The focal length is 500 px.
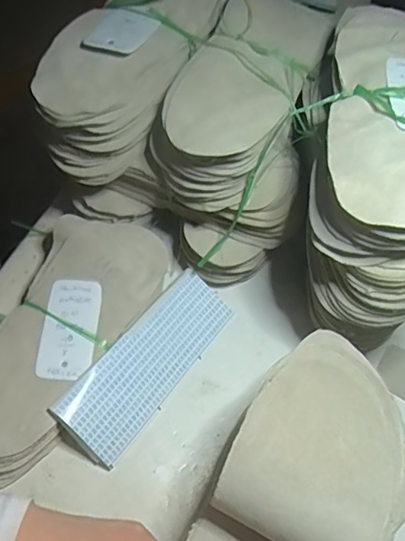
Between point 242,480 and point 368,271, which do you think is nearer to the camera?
point 242,480

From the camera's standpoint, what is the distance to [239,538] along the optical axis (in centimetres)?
36.9

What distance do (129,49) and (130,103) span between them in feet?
0.19

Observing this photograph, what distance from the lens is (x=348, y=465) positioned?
1.108ft

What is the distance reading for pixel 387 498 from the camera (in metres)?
0.33

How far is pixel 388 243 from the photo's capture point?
372 mm

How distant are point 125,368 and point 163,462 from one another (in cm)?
9.3

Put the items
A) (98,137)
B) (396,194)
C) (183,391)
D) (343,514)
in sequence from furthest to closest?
(183,391) → (98,137) → (396,194) → (343,514)

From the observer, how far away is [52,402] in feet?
1.50

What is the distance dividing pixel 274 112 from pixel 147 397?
0.964 ft

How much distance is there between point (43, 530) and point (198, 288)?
285 mm

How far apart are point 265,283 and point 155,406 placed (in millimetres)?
191

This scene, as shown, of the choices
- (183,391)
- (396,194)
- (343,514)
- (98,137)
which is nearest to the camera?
(343,514)

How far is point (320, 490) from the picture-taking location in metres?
0.33

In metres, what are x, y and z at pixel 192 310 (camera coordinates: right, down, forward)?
(-0.011, 0.042, 0.539)

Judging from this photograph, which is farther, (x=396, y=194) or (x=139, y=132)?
(x=139, y=132)

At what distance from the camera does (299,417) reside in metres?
0.35

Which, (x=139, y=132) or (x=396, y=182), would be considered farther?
(x=139, y=132)

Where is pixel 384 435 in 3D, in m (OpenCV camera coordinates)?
(0.129, 0.116, 0.361)

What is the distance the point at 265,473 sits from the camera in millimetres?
334

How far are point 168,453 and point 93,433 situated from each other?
7.3 cm

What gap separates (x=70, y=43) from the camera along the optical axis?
47.3cm

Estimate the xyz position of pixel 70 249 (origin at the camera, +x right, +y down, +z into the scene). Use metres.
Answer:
(-0.139, -0.023, 0.530)
